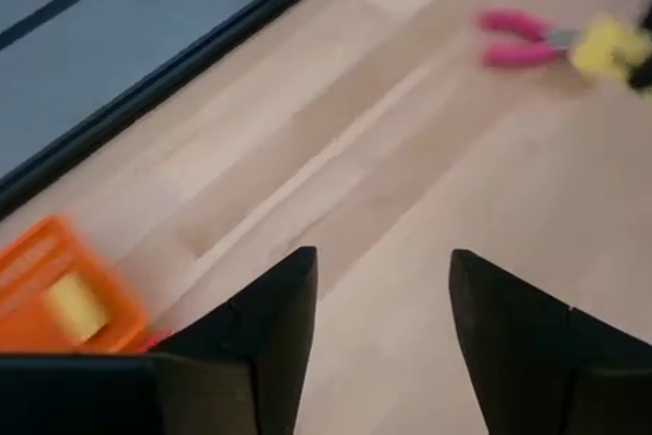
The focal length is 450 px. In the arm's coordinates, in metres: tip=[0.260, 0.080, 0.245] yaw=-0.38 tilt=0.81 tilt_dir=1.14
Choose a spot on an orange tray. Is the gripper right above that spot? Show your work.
Orange tray: at (2, 303)
Where the gripper would land: (337, 364)
Offset right in the picture ~ -0.251 m
Offset up in the picture ~ 0.040 m
Picture right, in the arm's axes = (cos(yaw), sin(yaw)) = (cos(-0.38), sin(-0.38)) = (0.929, -0.371)
Picture up, in the arm's axes = (-sin(yaw), cos(yaw)) = (0.371, 0.929)
Move = offset right * picture right + offset up * picture up = -0.251 * (0.929, -0.371) + 0.040 * (0.371, 0.929) = (-0.218, 0.130) m
Goal = tip + move = (0.260, 0.080) + (-0.218, 0.130) = (0.042, 0.210) m
Distance to move = sqrt((-0.218)**2 + 0.130**2) = 0.254 m
Lined up (within 0.02 m)? 0.254 >= 0.02, so no
